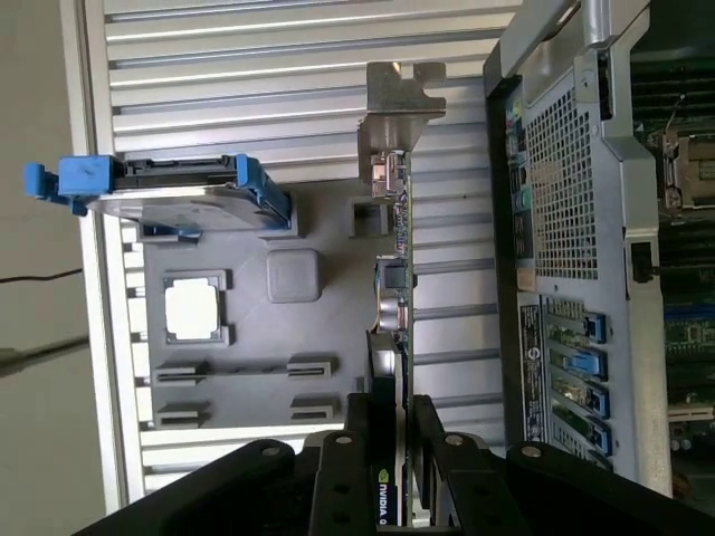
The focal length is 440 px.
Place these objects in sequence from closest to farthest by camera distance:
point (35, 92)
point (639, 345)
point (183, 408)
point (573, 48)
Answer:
point (639, 345) < point (573, 48) < point (183, 408) < point (35, 92)

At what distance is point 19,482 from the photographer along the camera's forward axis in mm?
1259

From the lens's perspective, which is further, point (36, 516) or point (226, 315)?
point (36, 516)

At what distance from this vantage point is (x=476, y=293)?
381 millimetres

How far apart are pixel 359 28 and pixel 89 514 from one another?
1.476 meters

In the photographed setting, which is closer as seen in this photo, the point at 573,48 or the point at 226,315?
the point at 573,48

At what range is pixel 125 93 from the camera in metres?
0.382

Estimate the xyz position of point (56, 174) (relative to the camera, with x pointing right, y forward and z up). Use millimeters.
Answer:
(-156, 226, 51)

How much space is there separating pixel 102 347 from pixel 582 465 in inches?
15.51

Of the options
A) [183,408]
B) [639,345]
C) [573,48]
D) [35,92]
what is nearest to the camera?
[639,345]

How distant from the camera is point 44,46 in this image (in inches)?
48.02

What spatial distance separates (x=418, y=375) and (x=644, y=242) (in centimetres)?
21.9

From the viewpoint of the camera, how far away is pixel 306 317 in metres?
0.377

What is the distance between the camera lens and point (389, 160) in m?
0.171

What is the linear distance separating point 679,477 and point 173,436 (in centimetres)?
39.4

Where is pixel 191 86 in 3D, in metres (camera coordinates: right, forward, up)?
(-0.145, 0.381, 0.162)

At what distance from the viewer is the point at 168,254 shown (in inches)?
14.74

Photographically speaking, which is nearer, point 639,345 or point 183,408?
point 639,345

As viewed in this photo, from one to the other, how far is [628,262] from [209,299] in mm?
295

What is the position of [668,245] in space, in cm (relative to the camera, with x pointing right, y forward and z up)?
(25.4, 35.7, 2.3)

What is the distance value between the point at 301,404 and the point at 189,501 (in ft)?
0.926

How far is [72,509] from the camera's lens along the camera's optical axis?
49.47 inches

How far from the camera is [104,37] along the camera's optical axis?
38.1 cm
